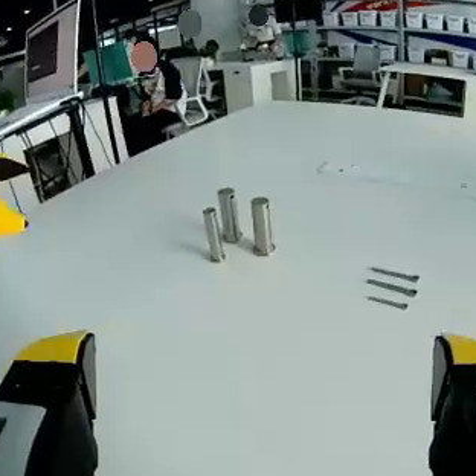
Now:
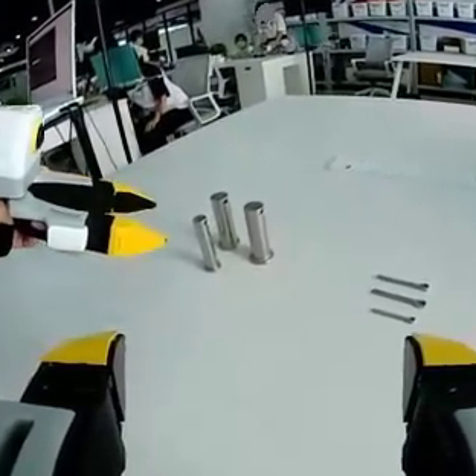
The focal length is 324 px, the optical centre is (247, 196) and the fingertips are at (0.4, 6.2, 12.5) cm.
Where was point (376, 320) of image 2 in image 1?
[371, 307]
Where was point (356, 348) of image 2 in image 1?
[355, 331]
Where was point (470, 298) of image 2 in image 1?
[461, 291]
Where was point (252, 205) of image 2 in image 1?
[258, 200]
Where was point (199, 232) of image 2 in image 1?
[208, 224]
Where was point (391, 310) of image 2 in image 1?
[384, 297]
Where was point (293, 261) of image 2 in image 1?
[294, 254]
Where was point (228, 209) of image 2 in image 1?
[233, 204]
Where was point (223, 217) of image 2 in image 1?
[228, 211]
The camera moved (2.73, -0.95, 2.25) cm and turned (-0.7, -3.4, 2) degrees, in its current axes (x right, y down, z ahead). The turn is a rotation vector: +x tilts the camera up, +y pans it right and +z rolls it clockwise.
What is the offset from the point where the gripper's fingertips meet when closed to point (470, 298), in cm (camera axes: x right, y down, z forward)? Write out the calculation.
In image 1: (461, 291)
Lens distortion: too large to triangulate
Depth: about 23.2 cm
Right of the camera: about 20.3 cm
Down from the camera: about 9.2 cm
Offset = (right, down, depth) - fingertips = (20.3, 9.2, 23.2) - (0.4, 6.2, 12.5) = (19.9, 3.0, 10.7) cm
Between the fingers? no
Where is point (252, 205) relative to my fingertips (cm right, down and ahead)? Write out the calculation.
In image 1: (258, 200)
Lens distortion: small
Corrected for the turn = (258, 200) rotated by (0.7, 3.4, -2) degrees = (277, 195)
Disparity in x = 277 - 252 = 25 px
Pixels from centre = 277 - 247 = 30 px
Depth = (focal length * move right - pixels from centre * move ahead) / disparity = (324 * 2.73 - 30 * 2.25) / 25 = (884.52 - 67.5) / 25 = 817.02 / 25 = 32.7 cm
Right of the camera = (x - centre x) * depth / focal length = (252 - 247) * 32.7 / 324 = 0.5 cm
Down from the camera = (y - centre y) * depth / focal length = (205 - 196) * 32.7 / 324 = 0.9 cm
Offset = (right, down, depth) - fingertips = (0.5, 0.9, 32.7) - (0.4, 6.2, 12.5) = (0.1, -5.3, 20.2) cm
Between the fingers? no
